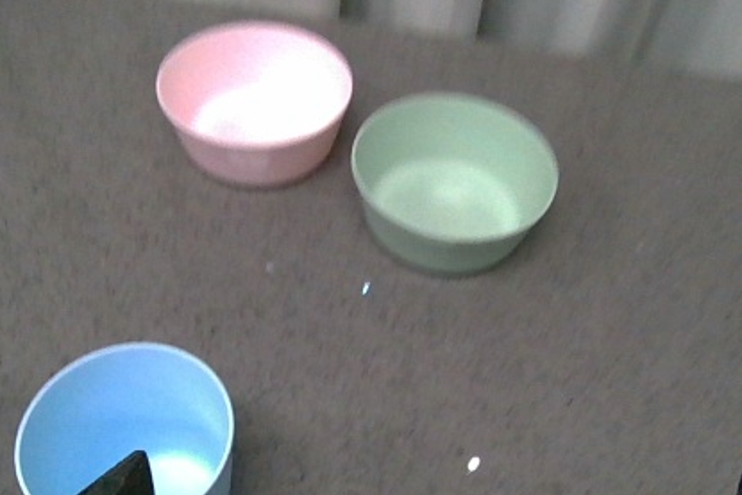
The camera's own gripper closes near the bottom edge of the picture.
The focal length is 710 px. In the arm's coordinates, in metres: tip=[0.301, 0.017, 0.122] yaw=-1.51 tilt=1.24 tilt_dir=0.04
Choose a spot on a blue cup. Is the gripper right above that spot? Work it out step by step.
Blue cup: at (129, 397)
Spot straight below the gripper: below the picture
Error right in the picture: about -0.101 m
Error up in the picture: about 0.120 m
Picture right, in the arm's axes = (cos(yaw), sin(yaw)) = (cos(-1.51), sin(-1.51)) = (0.061, -0.998)
Picture up, in the arm's axes = (-sin(yaw), cos(yaw)) = (0.998, 0.061)
Move = error right * picture right + error up * picture up = -0.101 * (0.061, -0.998) + 0.120 * (0.998, 0.061) = (0.114, 0.108) m
Goal = tip + move = (0.301, 0.017) + (0.114, 0.108) = (0.415, 0.125) m
Distance to move = sqrt(0.114^2 + 0.108^2) = 0.157 m
Lined up (within 0.02 m)? 0.157 >= 0.02, so no
